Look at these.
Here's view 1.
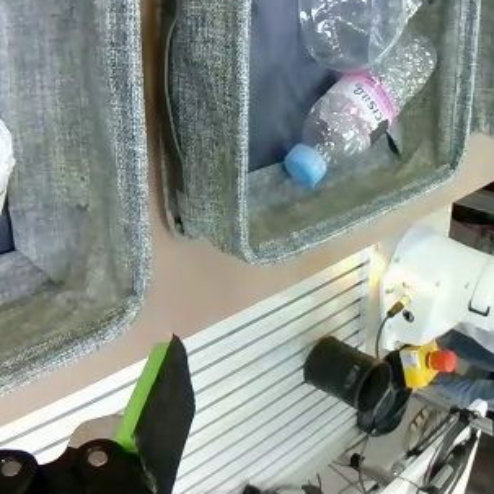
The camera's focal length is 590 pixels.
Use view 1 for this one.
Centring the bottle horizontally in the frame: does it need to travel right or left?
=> left
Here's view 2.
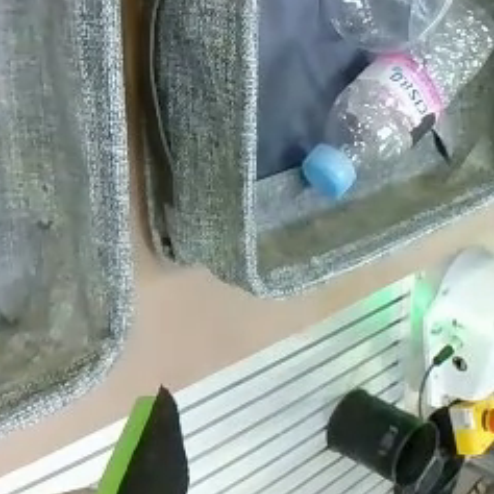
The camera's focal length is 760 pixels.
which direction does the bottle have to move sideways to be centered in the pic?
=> left
